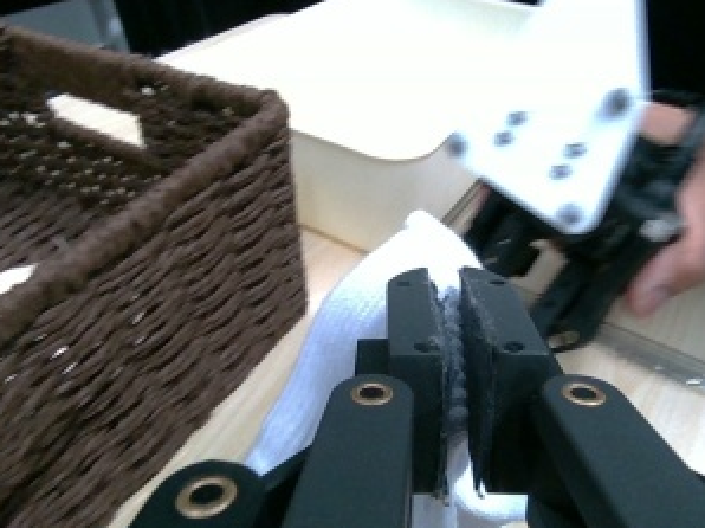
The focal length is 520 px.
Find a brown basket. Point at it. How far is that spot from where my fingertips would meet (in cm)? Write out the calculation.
Where the fingertips would meet: pixel (443, 313), depth: about 11.4 cm
Brown basket: pixel (60, 394), depth: about 15.8 cm
Forward = object depth - fingertip depth = 15.8 - 11.4 = 4.4 cm
Right of the fingertips: about -11.5 cm
Down from the fingertips: about 2.8 cm
Distance = sqrt(forward^2 + right^2 + down^2) = sqrt(4.4^2 + (-11.5)^2 + 2.8^2) = 12.6 cm
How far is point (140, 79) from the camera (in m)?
0.227
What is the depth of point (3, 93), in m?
0.292
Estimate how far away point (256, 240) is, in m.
0.222
